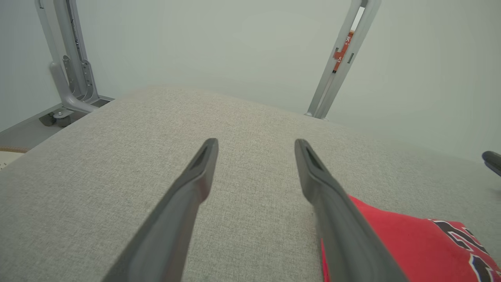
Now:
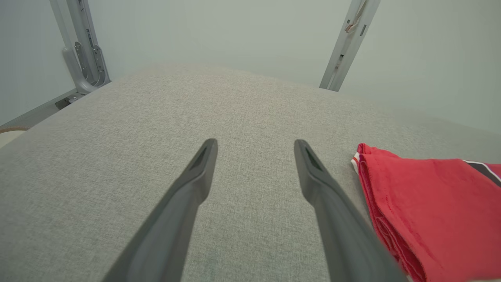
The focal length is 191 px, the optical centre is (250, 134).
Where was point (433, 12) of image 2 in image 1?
[417, 44]
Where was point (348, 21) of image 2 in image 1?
[337, 49]
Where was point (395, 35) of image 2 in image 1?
[381, 64]
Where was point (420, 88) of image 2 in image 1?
[404, 114]
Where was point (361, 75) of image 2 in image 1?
[348, 100]
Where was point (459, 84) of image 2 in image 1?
[441, 111]
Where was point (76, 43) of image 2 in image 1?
[65, 56]
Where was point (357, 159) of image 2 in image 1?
hidden
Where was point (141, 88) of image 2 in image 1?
[127, 120]
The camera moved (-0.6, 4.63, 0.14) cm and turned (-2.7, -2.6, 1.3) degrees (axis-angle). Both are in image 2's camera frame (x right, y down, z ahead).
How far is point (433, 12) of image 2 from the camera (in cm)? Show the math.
Same point in image 1: (417, 44)
Lens distortion: too large to triangulate
Depth by eye ≈ 55.6 cm
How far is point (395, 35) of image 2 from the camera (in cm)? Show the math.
Same point in image 1: (381, 64)
Lens distortion: too large to triangulate
Depth by eye ≈ 61.4 cm
